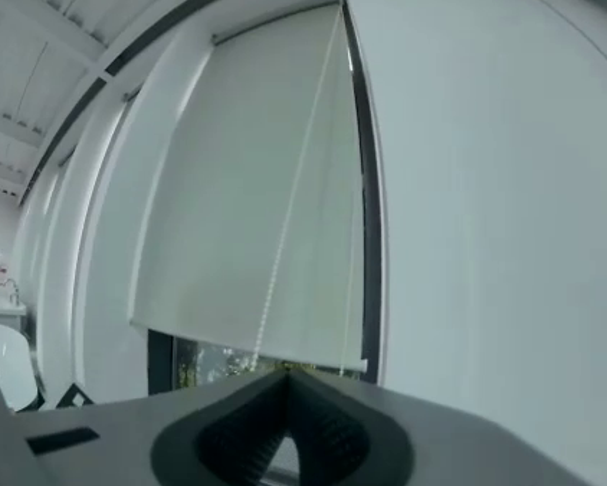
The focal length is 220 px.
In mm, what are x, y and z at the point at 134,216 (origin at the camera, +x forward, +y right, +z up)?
(628, -578, 102)

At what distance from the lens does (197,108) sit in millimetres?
800

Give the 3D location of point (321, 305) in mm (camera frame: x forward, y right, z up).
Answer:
(443, 39, -132)

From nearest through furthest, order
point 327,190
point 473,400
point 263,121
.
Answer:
point 473,400, point 327,190, point 263,121

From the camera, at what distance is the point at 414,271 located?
230 mm

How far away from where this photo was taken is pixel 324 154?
0.543 meters

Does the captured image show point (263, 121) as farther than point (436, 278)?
Yes

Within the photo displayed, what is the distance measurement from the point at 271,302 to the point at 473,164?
449 mm

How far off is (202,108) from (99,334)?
924 mm

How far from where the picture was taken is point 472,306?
0.199 metres

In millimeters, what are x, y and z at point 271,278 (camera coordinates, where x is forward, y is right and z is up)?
(492, -75, -81)

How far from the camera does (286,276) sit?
1.580 ft

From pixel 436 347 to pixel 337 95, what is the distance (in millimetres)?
678

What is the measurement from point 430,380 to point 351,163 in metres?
0.473

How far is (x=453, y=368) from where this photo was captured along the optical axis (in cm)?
18.8

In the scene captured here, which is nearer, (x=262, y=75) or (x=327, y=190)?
(x=327, y=190)

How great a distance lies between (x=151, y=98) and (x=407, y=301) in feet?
3.434

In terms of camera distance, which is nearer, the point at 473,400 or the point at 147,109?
the point at 473,400

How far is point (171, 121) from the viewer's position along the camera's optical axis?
0.765 meters

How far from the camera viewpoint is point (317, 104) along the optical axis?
0.601 meters

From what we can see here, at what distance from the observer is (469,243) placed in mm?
217

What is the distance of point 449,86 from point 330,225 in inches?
13.66

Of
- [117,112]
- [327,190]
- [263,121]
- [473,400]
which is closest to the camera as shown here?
[473,400]
